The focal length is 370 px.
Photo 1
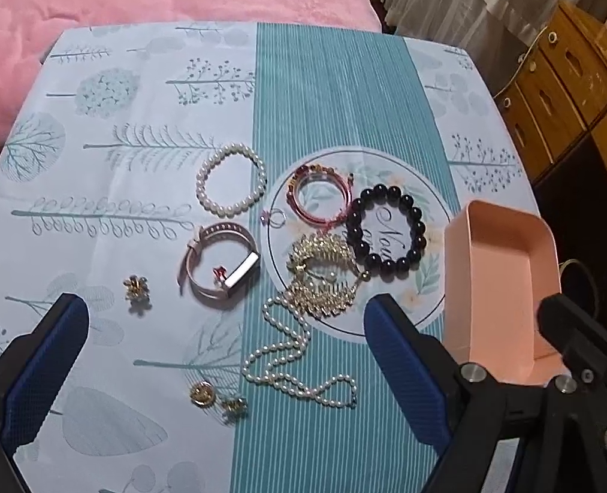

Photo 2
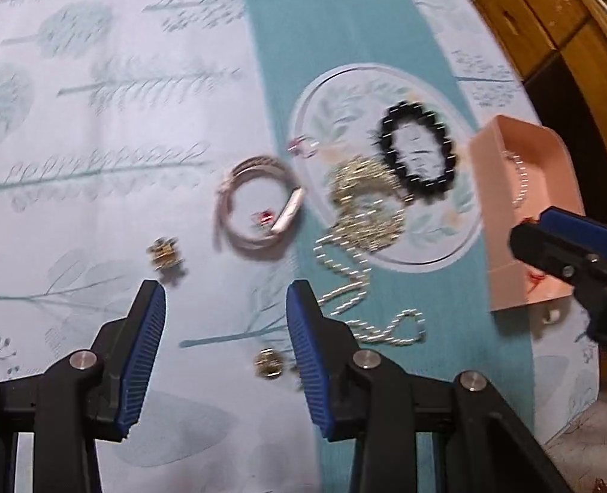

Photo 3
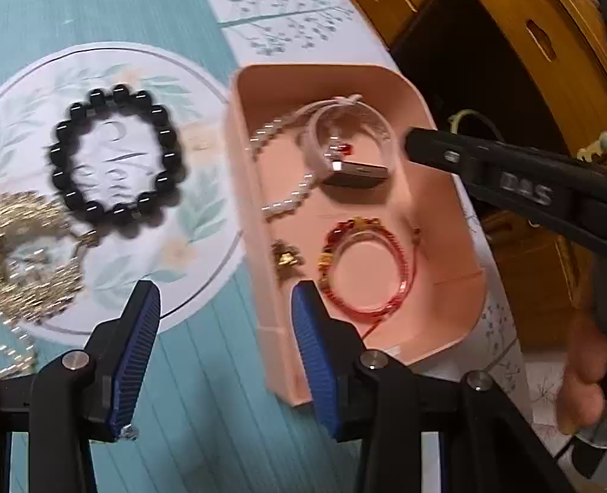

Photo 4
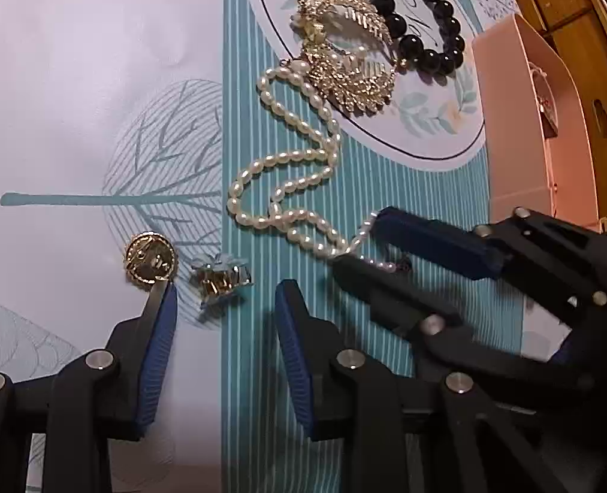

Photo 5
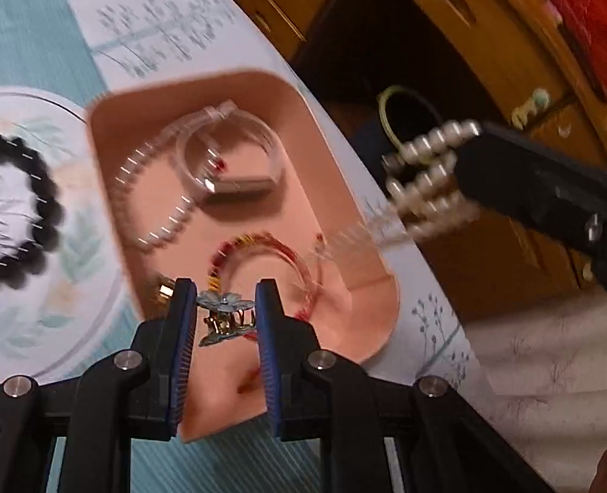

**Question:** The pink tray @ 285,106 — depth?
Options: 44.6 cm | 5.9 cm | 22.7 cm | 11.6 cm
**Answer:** 22.7 cm

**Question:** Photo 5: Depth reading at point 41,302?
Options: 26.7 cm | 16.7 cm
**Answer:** 16.7 cm

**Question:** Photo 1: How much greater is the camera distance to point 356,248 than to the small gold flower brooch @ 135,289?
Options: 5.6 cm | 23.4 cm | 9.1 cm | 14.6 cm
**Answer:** 5.6 cm

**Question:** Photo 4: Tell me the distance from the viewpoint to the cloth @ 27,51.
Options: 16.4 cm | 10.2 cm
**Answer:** 10.2 cm

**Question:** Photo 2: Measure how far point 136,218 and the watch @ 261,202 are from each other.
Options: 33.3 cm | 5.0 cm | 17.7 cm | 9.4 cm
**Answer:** 9.4 cm

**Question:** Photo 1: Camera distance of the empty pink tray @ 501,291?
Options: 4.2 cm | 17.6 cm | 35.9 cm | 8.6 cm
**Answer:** 35.9 cm

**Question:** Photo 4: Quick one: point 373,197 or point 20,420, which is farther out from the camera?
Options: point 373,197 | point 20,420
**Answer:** point 373,197

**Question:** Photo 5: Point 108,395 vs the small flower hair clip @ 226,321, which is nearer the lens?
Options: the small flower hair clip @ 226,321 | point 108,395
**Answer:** point 108,395

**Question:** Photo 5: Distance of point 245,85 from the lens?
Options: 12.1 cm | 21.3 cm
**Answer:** 21.3 cm

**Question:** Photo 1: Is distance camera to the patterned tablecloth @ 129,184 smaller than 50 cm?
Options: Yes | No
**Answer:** Yes

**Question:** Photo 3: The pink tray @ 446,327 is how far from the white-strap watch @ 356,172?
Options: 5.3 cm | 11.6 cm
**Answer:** 11.6 cm

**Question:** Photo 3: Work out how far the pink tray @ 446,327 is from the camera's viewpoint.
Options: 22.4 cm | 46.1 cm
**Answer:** 22.4 cm

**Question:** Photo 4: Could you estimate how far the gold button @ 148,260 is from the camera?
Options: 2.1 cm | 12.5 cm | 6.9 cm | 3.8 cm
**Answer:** 12.5 cm

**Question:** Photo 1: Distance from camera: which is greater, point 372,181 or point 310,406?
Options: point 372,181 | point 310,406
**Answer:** point 372,181

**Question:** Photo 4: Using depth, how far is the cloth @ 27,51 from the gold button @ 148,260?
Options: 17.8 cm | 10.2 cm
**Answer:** 10.2 cm

